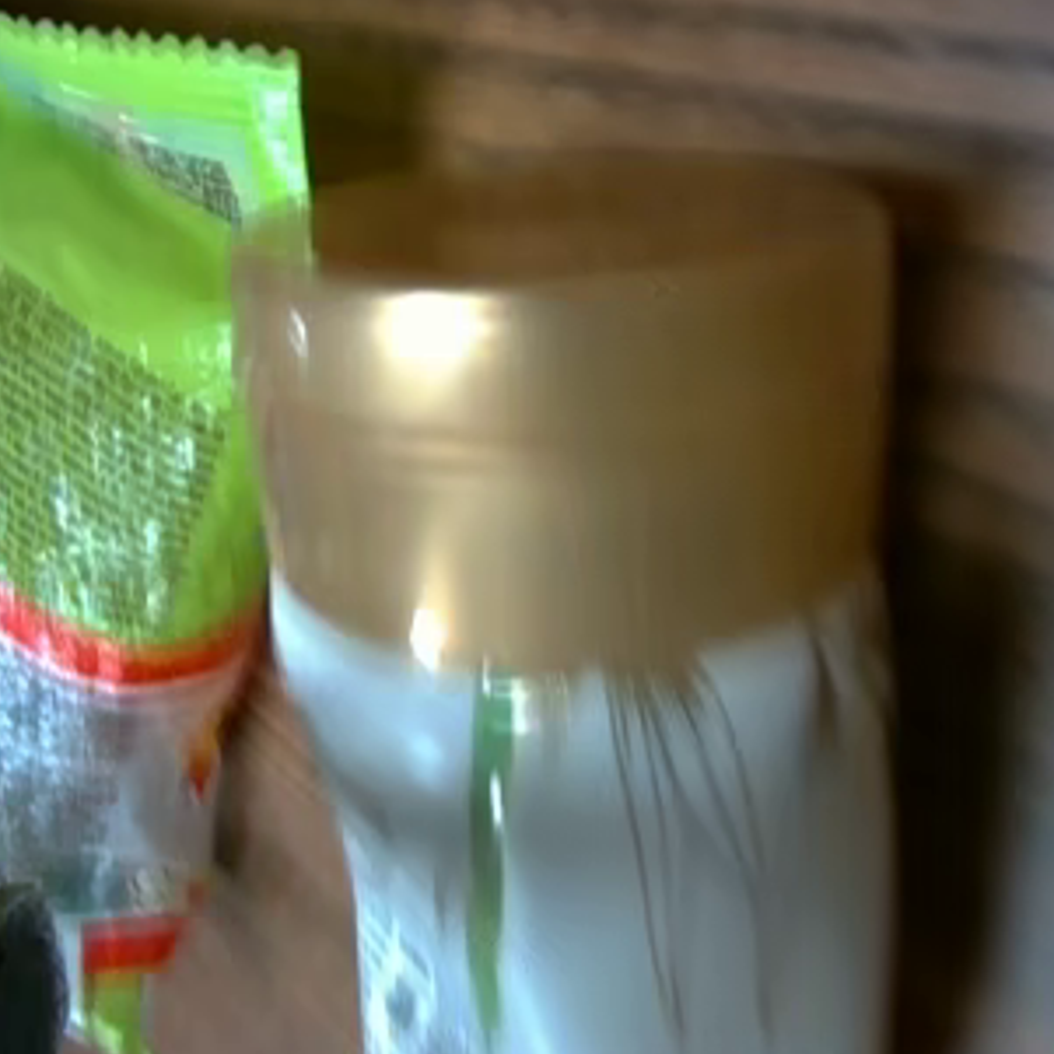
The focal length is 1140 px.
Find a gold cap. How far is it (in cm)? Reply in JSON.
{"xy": [562, 341], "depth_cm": 7.6}
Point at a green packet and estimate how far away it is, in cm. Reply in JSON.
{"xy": [57, 155], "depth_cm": 13.0}
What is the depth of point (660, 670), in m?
0.09
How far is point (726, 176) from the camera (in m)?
0.10
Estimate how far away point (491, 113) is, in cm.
11.6
